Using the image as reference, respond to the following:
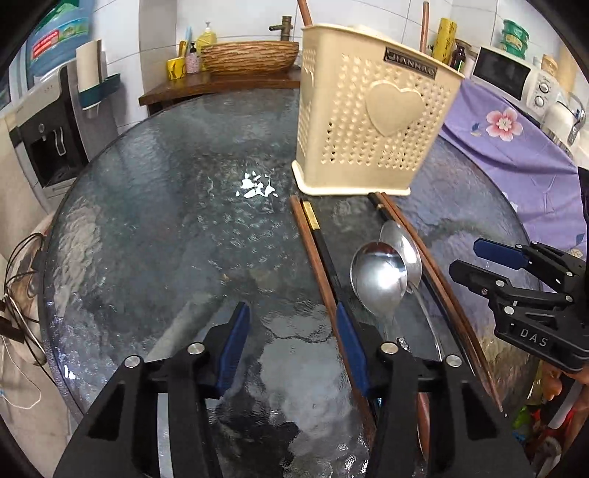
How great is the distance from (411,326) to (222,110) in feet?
1.493

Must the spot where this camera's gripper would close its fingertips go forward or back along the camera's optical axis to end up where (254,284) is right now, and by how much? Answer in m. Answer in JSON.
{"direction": "forward", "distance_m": 0.023}

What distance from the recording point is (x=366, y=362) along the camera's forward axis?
0.235 feet

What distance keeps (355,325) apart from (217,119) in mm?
391

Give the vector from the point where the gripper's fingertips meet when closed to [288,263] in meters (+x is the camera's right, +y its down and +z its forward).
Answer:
(-0.004, -0.023, 0.036)

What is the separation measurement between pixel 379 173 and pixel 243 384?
0.700ft

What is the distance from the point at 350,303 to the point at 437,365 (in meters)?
0.086

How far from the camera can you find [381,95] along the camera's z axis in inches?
5.33

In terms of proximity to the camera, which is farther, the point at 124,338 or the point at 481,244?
the point at 481,244

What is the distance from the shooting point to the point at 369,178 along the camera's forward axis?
21.0 centimetres

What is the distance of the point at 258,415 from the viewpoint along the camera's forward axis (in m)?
0.101

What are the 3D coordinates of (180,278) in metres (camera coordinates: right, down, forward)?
(-0.083, 0.023, 0.149)

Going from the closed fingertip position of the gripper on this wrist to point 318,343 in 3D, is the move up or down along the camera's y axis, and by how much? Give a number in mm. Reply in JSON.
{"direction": "down", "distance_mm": 25}

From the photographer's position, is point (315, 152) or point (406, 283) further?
point (315, 152)

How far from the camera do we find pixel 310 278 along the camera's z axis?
0.161m

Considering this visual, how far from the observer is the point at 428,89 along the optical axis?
128mm

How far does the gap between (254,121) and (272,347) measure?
0.344 m

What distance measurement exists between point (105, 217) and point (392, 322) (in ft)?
0.933

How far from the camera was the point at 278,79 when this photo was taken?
596mm

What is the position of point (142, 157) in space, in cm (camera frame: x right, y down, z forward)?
(-21.6, -12.8, 25.0)

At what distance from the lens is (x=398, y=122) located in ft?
0.514

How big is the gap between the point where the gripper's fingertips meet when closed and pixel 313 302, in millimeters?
23

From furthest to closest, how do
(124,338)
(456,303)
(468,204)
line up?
(468,204) > (456,303) > (124,338)

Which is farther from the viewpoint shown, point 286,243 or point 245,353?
point 286,243

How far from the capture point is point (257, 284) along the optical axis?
0.504 ft

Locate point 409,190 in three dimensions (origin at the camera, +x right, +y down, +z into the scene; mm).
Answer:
(134, -67, 234)

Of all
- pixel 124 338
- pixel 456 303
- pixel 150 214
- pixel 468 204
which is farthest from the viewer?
pixel 468 204
